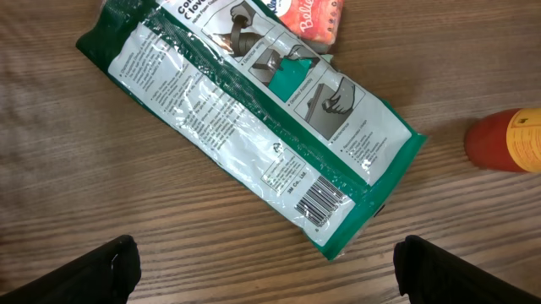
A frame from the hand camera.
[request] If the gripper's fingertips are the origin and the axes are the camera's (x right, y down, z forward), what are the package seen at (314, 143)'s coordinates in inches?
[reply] (1.4, -1.6, 5.1)
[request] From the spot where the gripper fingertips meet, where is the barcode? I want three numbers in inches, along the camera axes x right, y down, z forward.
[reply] (1.6, 0.3, 5.4)
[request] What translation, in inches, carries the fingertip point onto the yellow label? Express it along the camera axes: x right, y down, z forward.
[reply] (8.6, -2.3, 5.4)
